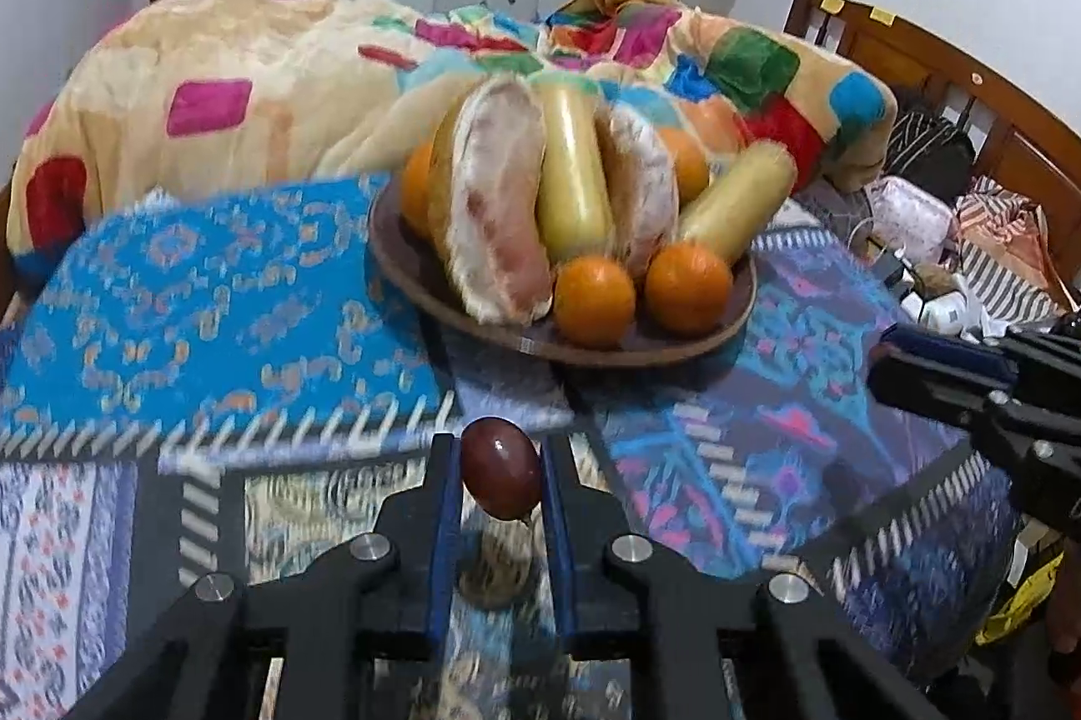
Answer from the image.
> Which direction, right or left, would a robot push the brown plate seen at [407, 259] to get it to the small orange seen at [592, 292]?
Right.
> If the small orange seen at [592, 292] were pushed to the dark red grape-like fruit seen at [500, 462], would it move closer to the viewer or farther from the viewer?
Closer.
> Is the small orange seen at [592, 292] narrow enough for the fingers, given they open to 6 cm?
Yes.
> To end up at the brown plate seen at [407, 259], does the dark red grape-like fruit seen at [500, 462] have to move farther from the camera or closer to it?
Farther.
